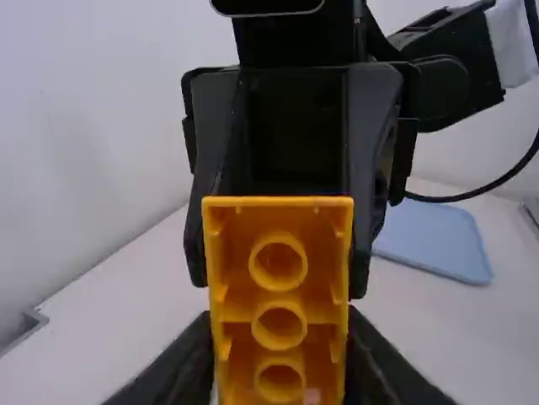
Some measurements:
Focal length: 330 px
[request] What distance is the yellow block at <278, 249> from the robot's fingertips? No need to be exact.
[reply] About 3cm straight-line.
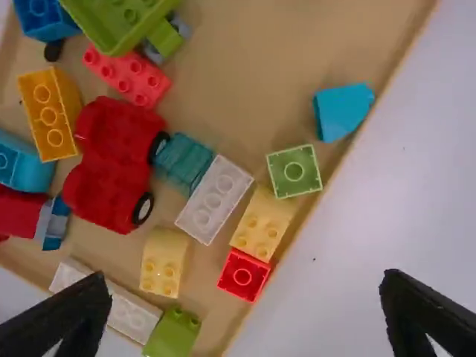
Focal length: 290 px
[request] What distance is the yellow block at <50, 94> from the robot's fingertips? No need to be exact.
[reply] About 21cm straight-line.
